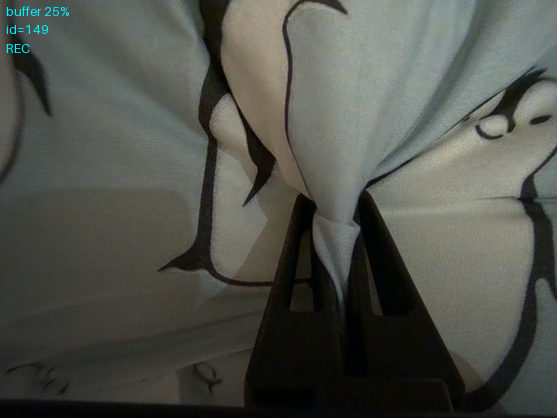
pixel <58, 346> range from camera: 5.6 inches
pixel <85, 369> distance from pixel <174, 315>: 1.5 inches
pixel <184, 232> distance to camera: 5.4 inches
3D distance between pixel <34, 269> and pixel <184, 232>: 2.2 inches
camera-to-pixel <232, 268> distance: 5.3 inches
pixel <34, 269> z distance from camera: 5.5 inches
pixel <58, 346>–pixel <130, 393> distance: 1.3 inches
